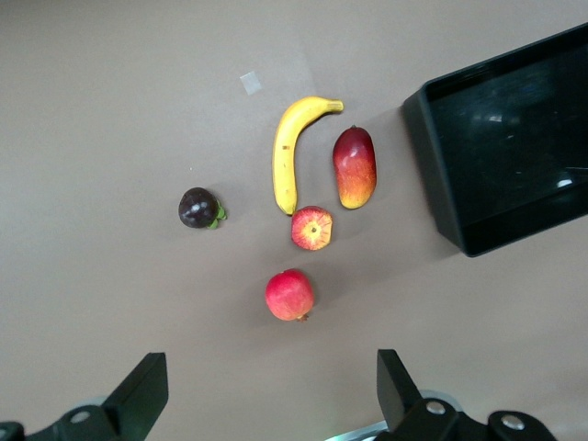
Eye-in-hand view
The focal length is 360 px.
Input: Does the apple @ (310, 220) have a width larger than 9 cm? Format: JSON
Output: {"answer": false}
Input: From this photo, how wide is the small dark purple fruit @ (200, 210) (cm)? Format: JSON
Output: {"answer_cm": 6.2}
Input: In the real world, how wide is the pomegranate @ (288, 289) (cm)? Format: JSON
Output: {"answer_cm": 7.3}
